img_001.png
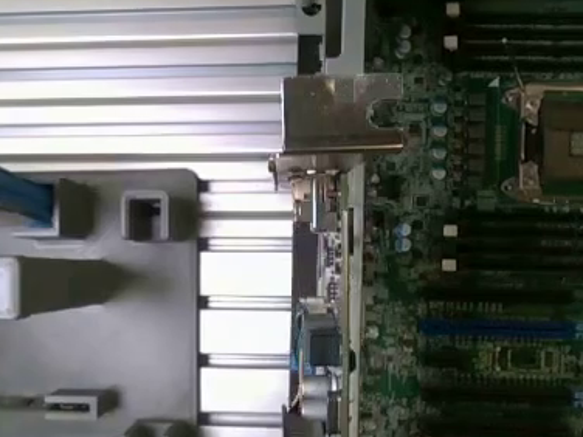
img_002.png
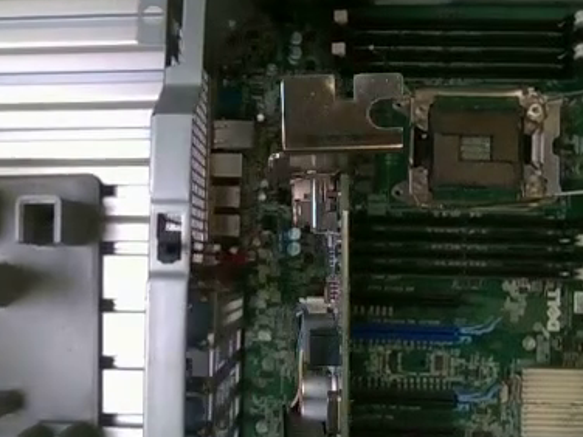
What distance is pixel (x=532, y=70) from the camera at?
39.2 centimeters
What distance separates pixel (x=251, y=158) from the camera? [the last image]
38.3 centimeters
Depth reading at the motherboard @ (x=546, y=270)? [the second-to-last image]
38.2 centimeters
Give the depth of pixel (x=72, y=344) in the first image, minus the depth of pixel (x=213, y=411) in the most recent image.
11.0 centimeters
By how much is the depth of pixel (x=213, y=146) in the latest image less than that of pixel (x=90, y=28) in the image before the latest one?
6.3 centimeters
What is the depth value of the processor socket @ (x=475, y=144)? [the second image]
38.9 centimeters
